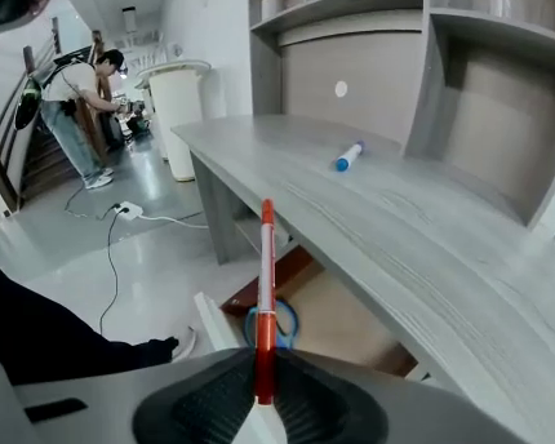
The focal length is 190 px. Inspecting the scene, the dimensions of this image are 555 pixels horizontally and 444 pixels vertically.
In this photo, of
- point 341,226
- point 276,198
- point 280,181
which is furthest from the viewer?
point 280,181

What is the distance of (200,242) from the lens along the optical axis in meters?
1.008

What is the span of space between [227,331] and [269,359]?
0.116 meters

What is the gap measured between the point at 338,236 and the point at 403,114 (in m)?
0.478

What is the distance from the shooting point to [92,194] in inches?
50.15

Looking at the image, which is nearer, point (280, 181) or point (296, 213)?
point (296, 213)

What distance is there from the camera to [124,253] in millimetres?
797

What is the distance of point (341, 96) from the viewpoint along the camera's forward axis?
0.550 metres

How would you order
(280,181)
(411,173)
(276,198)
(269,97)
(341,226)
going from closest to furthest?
(341,226) → (276,198) → (280,181) → (411,173) → (269,97)

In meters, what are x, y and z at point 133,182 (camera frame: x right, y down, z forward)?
(-1.163, -0.360, 1.370)

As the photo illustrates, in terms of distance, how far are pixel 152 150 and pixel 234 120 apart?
2280mm

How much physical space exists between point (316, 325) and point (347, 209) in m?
0.149

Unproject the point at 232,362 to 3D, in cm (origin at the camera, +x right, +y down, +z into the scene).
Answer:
(-2.1, 6.6, 7.6)

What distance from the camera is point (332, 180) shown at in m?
0.209

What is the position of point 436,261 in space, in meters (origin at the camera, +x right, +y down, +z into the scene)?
(0.109, 0.023, 0.110)

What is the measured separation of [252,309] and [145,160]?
2.325 metres

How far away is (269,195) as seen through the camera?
0.176 m

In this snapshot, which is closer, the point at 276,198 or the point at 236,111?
the point at 276,198

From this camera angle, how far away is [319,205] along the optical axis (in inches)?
6.38

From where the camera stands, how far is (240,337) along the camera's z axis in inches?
8.43

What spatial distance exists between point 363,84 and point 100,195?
5.913 feet

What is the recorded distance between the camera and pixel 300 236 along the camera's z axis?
0.438 feet

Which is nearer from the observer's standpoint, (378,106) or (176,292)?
(378,106)
